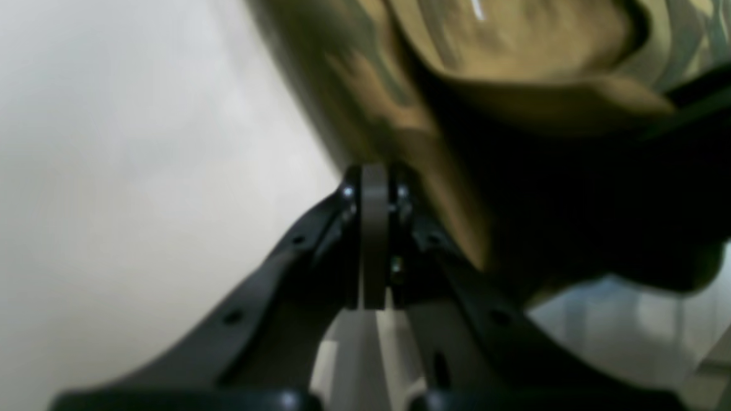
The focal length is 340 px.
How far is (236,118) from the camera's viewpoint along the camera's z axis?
0.417 feet

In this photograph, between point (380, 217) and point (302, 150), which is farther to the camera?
point (302, 150)

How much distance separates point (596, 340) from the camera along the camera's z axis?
14.9 cm

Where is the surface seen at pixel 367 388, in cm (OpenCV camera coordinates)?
(0.1, 6.7, 12.2)

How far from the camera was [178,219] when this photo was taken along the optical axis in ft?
0.38

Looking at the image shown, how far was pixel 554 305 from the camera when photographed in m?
0.14

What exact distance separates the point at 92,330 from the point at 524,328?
0.12m

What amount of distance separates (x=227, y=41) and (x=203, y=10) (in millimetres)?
15

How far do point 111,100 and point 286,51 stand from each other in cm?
6.5

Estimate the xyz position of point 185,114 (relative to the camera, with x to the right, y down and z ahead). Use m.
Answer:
(-0.066, -0.033, 0.124)

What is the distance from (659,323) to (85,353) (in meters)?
0.23

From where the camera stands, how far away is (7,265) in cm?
10.3

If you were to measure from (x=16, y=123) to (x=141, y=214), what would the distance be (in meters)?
0.05

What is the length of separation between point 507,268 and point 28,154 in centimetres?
17.7

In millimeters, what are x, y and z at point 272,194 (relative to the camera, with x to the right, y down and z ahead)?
(-34, -4, 125)

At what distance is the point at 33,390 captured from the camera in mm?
100

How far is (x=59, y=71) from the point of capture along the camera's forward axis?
0.12 m

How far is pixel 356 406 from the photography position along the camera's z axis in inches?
4.76

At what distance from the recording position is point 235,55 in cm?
13.1
